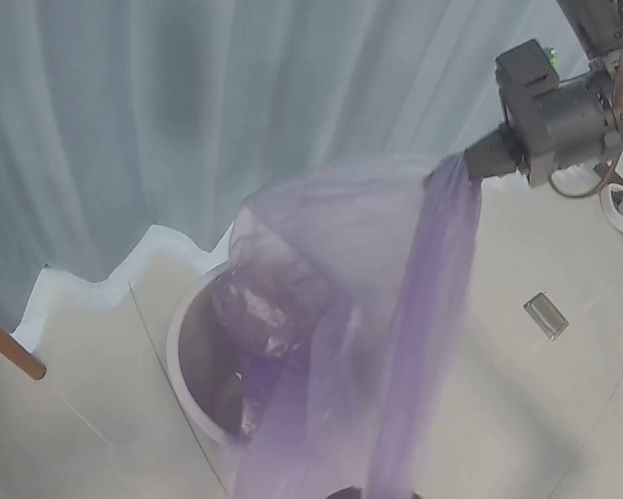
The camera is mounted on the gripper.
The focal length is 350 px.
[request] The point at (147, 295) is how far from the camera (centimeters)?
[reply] 60.0 cm
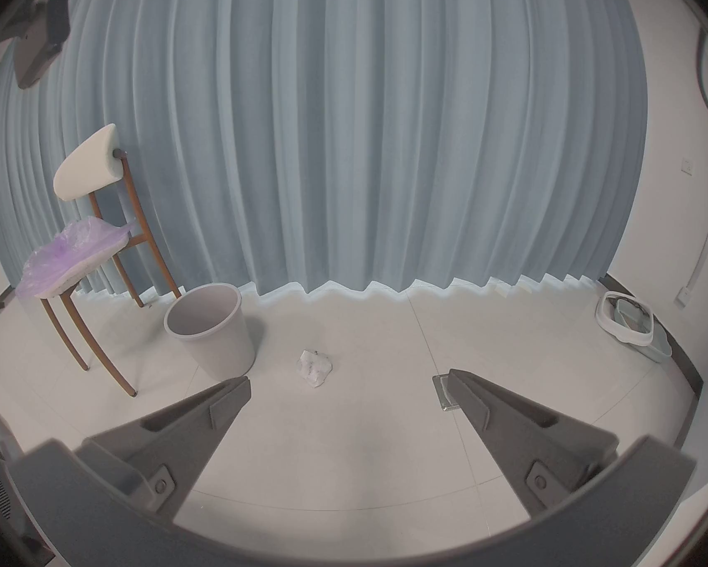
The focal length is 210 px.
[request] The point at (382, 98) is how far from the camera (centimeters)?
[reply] 53.5 cm
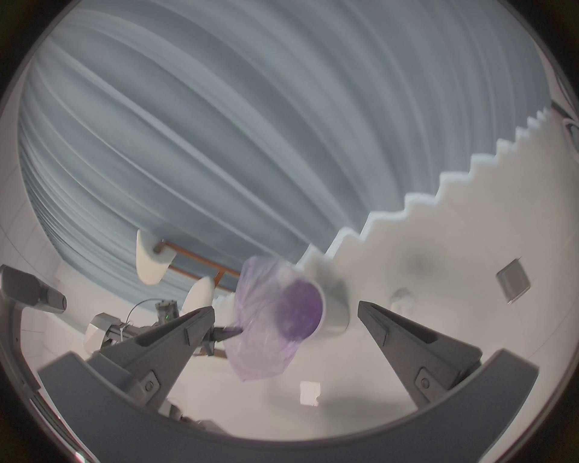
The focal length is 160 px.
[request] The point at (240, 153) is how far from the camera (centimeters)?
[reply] 47.0 cm
